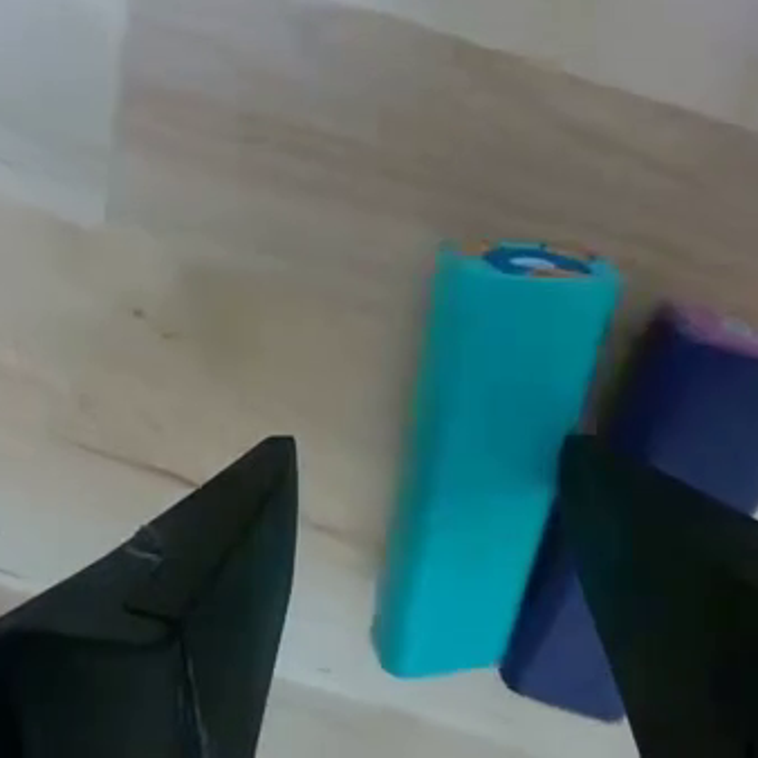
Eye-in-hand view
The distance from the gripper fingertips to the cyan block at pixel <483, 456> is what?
~0.6 centimetres.
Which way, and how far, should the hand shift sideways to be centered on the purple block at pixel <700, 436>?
Right: 3.7 centimetres.
